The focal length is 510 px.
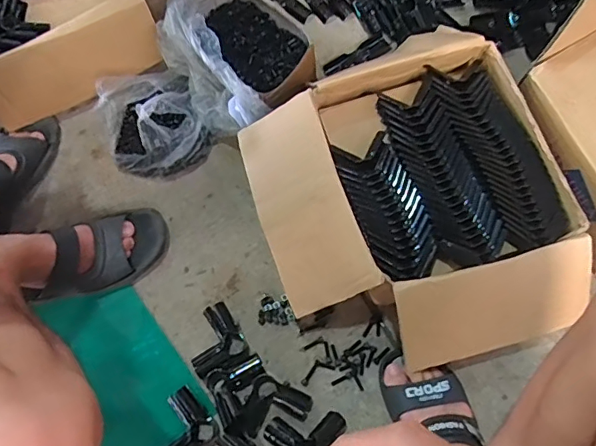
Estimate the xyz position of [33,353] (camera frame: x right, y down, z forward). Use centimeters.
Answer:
(-24.2, 11.9, 46.9)

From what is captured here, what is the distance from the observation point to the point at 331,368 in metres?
0.736

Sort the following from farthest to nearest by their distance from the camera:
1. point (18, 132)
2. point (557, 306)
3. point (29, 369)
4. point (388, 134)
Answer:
point (18, 132)
point (388, 134)
point (557, 306)
point (29, 369)

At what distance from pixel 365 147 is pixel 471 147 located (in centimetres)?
14.8

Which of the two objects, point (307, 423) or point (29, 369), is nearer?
point (29, 369)

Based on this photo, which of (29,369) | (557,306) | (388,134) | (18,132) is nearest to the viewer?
(29,369)

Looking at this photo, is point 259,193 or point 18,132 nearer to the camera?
point 259,193

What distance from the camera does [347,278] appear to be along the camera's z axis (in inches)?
26.14

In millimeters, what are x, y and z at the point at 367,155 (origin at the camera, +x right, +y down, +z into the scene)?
(99, -97, 733)

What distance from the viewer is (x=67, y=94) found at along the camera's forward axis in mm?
848

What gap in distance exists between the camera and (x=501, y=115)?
2.447ft

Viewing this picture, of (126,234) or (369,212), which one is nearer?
(369,212)

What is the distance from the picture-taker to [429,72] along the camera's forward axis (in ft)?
2.571

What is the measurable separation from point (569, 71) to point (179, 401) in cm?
69.6

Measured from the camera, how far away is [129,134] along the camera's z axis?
0.856m

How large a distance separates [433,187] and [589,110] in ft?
0.744

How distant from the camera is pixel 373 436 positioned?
37.7 cm

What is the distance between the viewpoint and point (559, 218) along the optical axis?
695mm

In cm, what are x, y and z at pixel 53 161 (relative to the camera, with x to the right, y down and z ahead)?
(-41.0, -10.3, 85.7)

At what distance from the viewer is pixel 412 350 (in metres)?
0.669

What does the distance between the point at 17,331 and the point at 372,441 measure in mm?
346

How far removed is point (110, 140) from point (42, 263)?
24.6 cm

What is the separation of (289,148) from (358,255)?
182 mm
